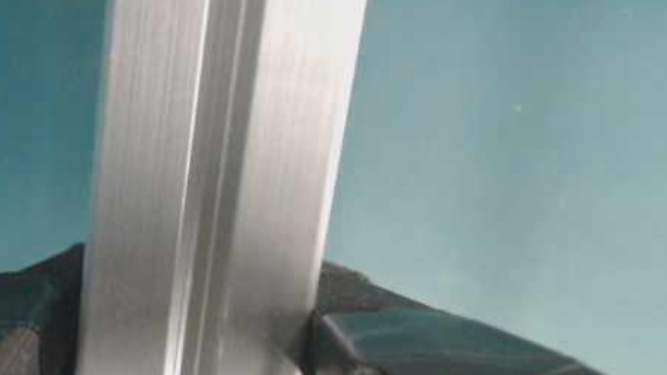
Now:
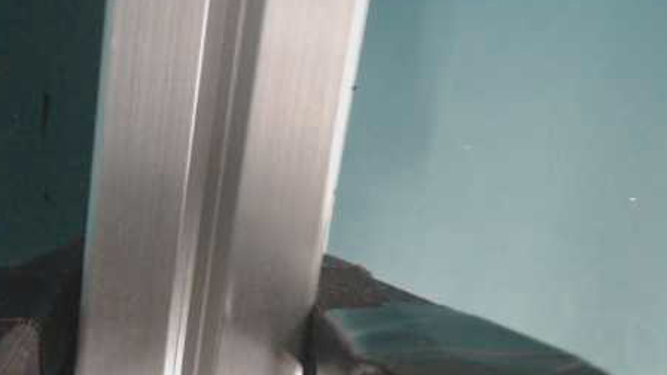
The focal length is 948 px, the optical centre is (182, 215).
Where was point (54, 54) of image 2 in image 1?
hidden
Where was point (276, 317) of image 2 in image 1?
moved
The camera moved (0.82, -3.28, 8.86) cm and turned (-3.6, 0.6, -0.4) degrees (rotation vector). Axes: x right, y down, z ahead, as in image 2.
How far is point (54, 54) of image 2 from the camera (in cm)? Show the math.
In image 1: hidden, so can't triangulate
Estimated depth ~ 15.1 cm
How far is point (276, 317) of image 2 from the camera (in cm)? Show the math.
In image 1: it moved, so can't triangulate
Estimated depth ~ 11.6 cm
